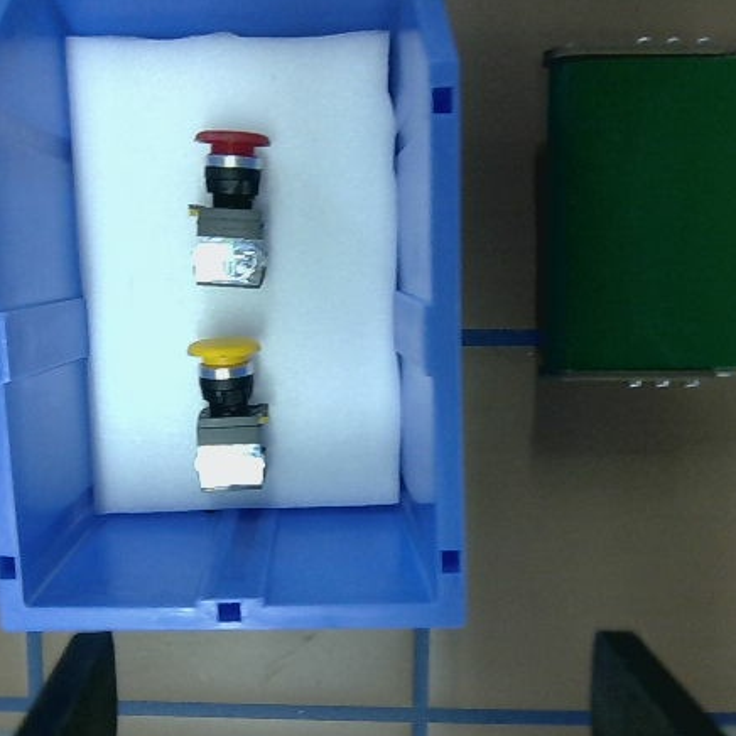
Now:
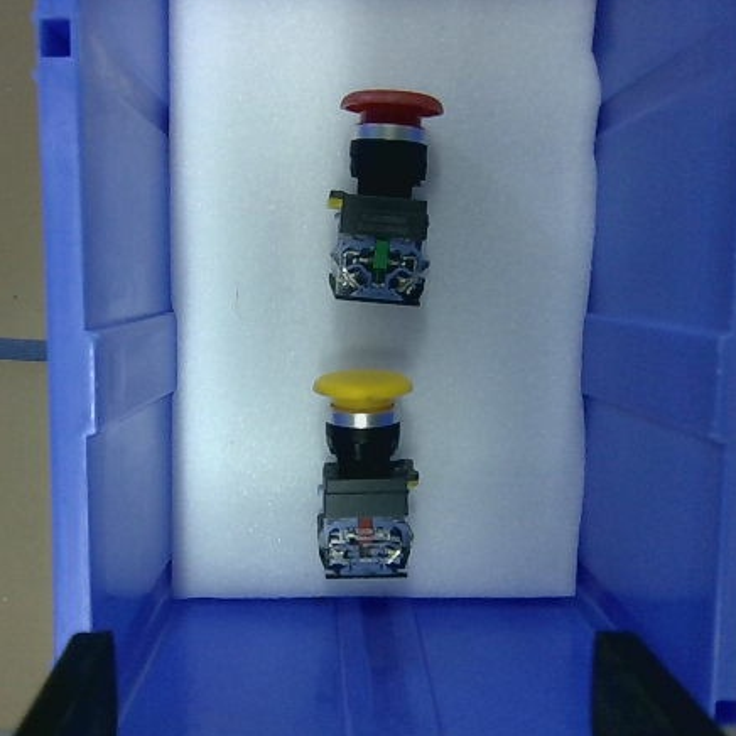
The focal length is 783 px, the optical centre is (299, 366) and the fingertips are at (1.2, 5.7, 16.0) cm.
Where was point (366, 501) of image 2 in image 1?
[228, 433]
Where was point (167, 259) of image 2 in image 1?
[73, 256]
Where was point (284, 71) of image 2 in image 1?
[156, 113]
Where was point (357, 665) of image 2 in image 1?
[222, 551]
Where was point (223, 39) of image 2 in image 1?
[108, 89]
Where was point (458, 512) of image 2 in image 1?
[308, 443]
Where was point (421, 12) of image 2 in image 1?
[257, 66]
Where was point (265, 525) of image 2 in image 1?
[162, 457]
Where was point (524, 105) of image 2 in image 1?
[338, 135]
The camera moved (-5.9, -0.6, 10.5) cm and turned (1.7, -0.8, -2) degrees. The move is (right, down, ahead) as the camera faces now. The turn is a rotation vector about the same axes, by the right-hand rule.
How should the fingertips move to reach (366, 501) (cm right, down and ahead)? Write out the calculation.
In image 1: (228, 433)
Lens distortion: small
Without the rotation = (228, 433) rotated by (-1.7, 0.8, 2) degrees = (236, 454)
Parallax in x = 236 - 366 = -130 px
Pixels from centre = 236 - 299 = -63 px
Depth = (focal length * move right - pixels from centre * move ahead) / parallax = (783 * (-5.9) - (-63) * 10.5) / (-130) = (-4619.7 - (-661.5)) / (-130) = -3958.2 / (-130) = 30.4 cm
Right of the camera = (x - centre x) * depth / focal length = (366 - 299) * 30.4 / 783 = 2.6 cm
Down from the camera = (y - centre y) * depth / focal length = (501 - 366) * 30.4 / 783 = 5.2 cm
From the fingertips = (right, down, depth) - fingertips = (2.6, 5.2, 30.4) - (1.2, 5.7, 16.0) = (1.4, -0.5, 14.4) cm
If I closed now, would that point be between the fingertips? no
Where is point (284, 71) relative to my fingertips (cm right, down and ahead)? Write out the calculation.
In image 1: (156, 113)
Lens distortion: small
Without the rotation = (156, 113) rotated by (-1.7, 0.8, 2) degrees = (177, 134)
Parallax in x = 177 - 284 = -107 px
Pixels from centre = 177 - 299 = -122 px
Depth = (focal length * move right - pixels from centre * move ahead) / parallax = (783 * (-5.9) - (-122) * 10.5) / (-107) = (-4619.7 - (-1281)) / (-107) = -3338.7 / (-107) = 31.2 cm
Right of the camera = (x - centre x) * depth / focal length = (284 - 299) * 31.2 / 783 = -0.6 cm
Down from the camera = (y - centre y) * depth / focal length = (71 - 366) * 31.2 / 783 = -11.8 cm
From the fingertips = (right, down, depth) - fingertips = (-0.6, -11.8, 31.2) - (1.2, 5.7, 16.0) = (-1.8, -17.5, 15.2) cm
If I closed now, would that point be between the fingertips? no
